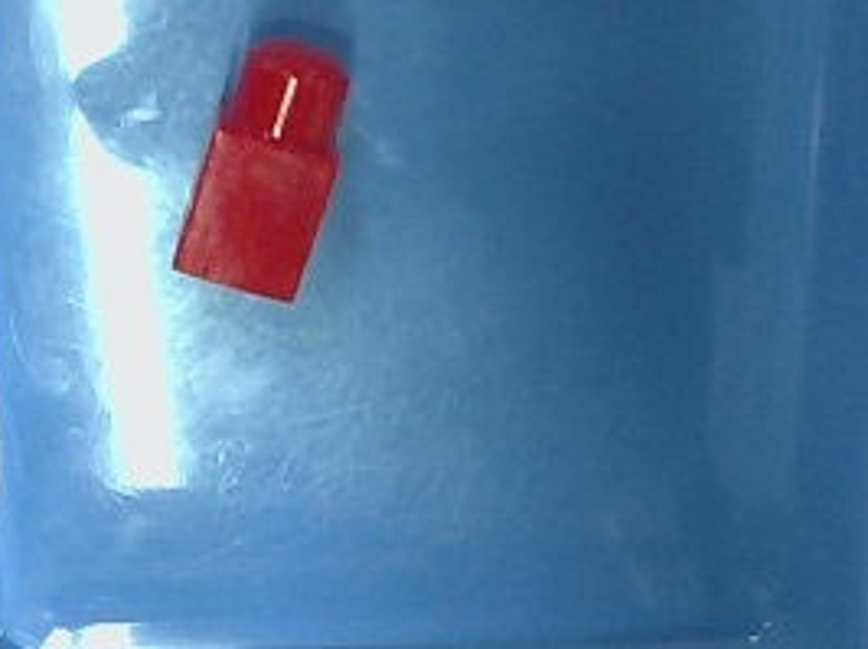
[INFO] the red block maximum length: 6 centimeters
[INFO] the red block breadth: 3 centimeters
